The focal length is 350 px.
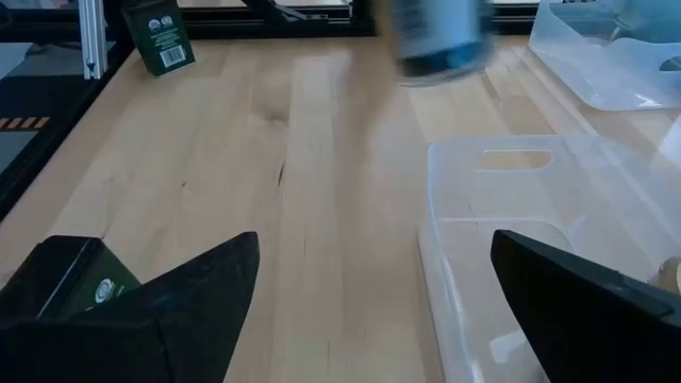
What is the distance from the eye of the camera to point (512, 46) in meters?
0.50

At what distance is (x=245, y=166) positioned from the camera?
1.082 ft

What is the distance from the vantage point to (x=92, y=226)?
0.28 meters

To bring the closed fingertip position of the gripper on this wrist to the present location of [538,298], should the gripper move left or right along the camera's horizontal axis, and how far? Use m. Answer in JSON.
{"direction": "right", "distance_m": 0.039}

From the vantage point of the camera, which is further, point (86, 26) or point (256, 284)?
point (86, 26)

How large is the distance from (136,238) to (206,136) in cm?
13.0

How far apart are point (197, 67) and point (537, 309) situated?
18.93 inches

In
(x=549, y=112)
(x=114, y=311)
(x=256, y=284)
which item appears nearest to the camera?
(x=114, y=311)

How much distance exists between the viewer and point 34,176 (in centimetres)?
32.5

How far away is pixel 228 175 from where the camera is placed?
322 mm

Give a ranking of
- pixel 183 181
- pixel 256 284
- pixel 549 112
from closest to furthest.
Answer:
pixel 256 284 < pixel 183 181 < pixel 549 112

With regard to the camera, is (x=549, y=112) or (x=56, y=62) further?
(x=56, y=62)

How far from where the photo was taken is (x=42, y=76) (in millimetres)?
435

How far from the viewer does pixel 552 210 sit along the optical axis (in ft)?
0.97

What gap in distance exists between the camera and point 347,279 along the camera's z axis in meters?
0.25

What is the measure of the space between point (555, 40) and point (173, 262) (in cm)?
50.1

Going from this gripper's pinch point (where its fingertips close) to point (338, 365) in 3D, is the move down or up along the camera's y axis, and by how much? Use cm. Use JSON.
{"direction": "down", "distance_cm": 8.7}

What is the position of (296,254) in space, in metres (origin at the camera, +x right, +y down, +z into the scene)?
(-0.033, 0.047, 0.264)

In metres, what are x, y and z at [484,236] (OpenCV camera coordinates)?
(0.116, 0.035, 0.275)

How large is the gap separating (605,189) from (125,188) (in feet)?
1.43

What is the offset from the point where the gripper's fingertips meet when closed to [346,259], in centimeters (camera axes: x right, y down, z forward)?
(-0.5, 3.1, 15.3)

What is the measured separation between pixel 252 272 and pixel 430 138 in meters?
0.29

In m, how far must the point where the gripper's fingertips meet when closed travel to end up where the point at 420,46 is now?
0.11

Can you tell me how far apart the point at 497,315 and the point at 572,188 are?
0.520ft

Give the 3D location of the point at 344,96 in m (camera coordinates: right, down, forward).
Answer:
(0.006, -0.114, 0.411)

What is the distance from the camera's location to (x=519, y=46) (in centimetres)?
50.0
